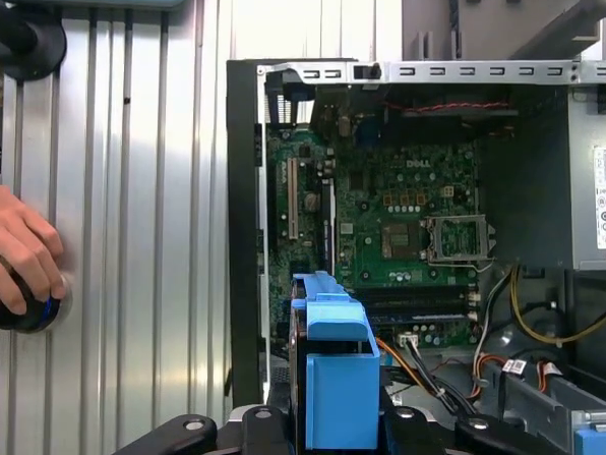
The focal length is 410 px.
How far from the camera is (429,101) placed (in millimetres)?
306

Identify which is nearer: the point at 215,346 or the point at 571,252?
the point at 571,252

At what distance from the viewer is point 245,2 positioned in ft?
1.527

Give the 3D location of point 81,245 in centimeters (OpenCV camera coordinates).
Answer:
(-24.9, 2.1, 45.0)

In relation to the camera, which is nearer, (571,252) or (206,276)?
(571,252)

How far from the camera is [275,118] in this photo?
16.26 inches

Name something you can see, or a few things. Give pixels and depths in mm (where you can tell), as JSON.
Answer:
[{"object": "orange cable", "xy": [409, 370]}, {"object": "round knob", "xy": [25, 321], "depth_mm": 399}, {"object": "worktop", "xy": [150, 186], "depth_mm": 455}]

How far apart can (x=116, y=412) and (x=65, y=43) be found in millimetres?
422

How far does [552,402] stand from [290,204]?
0.947 ft

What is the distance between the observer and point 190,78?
1.510ft

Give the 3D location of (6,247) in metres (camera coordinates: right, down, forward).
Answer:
(-0.281, 0.019, 0.376)

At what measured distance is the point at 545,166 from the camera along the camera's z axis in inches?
13.27

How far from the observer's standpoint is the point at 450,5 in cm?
46.1

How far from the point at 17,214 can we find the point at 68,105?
13.6 centimetres

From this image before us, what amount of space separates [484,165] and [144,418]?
0.469 m

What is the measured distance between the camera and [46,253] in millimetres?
399

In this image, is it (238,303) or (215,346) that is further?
(215,346)

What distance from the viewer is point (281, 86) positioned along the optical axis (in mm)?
306
